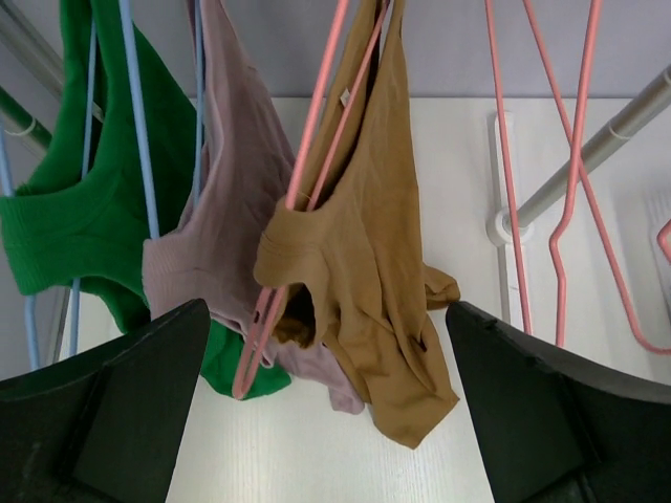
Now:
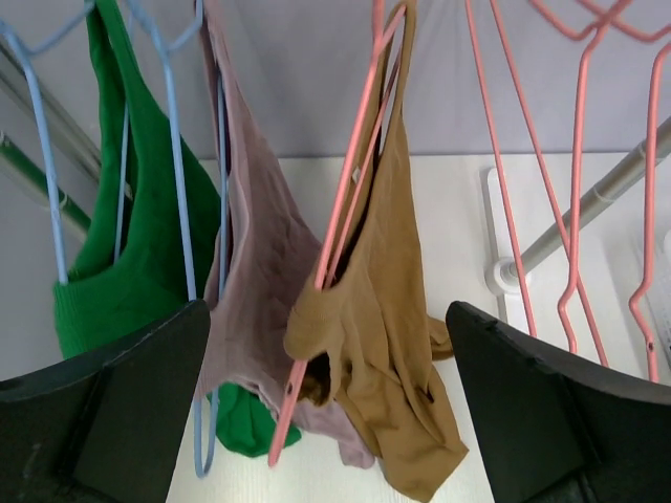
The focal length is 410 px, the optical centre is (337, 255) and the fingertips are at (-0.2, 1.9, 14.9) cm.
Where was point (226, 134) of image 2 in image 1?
[202, 50]
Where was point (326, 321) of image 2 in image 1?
[300, 246]
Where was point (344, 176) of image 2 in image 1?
[324, 87]
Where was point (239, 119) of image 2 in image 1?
[218, 36]
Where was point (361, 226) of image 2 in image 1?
[350, 156]
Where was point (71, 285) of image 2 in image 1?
[18, 199]
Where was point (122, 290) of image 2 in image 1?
[86, 214]
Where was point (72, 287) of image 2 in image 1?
[20, 201]
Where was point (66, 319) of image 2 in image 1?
[12, 235]
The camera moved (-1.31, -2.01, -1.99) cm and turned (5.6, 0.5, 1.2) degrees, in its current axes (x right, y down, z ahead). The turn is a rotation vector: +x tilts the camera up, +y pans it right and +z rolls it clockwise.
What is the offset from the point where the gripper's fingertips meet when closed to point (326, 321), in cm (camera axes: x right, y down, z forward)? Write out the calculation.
Match in image 1: (300, 246)
Lens distortion: small
With the camera's turn undone = (300, 246) rotated by (-5.6, -0.5, -1.2) degrees = (297, 287)
Parallax in y = 287 − 321 = -34 px
Pixels from centre = 287 − 255 = 32 px
Depth = (focal length × move down − pixels from centre × move ahead) ÷ parallax = (410 × (-2.01) − 32 × (-1.99)) ÷ (-34) = (-824.1 − (-63.68)) ÷ (-34) = -760.42 ÷ (-34) = 22.4 cm
Right of the camera = (x − centre x) × depth ÷ focal length = (326 − 337) × 22.4 ÷ 410 = -0.6 cm
Down from the camera = (y − centre y) × depth ÷ focal length = (321 − 255) × 22.4 ÷ 410 = 3.6 cm
Offset = (right, down, depth) − fingertips = (-0.6, 3.6, 22.4) − (-0.2, 1.9, 14.9) = (-0.4, 1.7, 7.5) cm
Would closing now pinch that exact spot? no
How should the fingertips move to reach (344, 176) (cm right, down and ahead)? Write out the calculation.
Match in image 1: (324, 87)
Lens distortion: small
With the camera's turn undone = (324, 87) rotated by (-5.6, -0.5, -1.2) degrees = (318, 132)
Parallax in y = 132 − 176 = -44 px
Pixels from centre = 132 − 255 = -123 px
Depth = (focal length × move down − pixels from centre × move ahead) ÷ parallax = (410 × (-2.01) − (-123) × (-1.99)) ÷ (-44) = (-824.1 − 244.77) ÷ (-44) = -1068.87 ÷ (-44) = 24.3 cm
Right of the camera = (x − centre x) × depth ÷ focal length = (344 − 337) × 24.3 ÷ 410 = 0.4 cm
Down from the camera = (y − centre y) × depth ÷ focal length = (176 − 255) × 24.3 ÷ 410 = -4.7 cm
Offset = (right, down, depth) − fingertips = (0.4, -4.7, 24.3) − (-0.2, 1.9, 14.9) = (0.6, -6.6, 9.4) cm
Would closing now pinch that exact spot? no
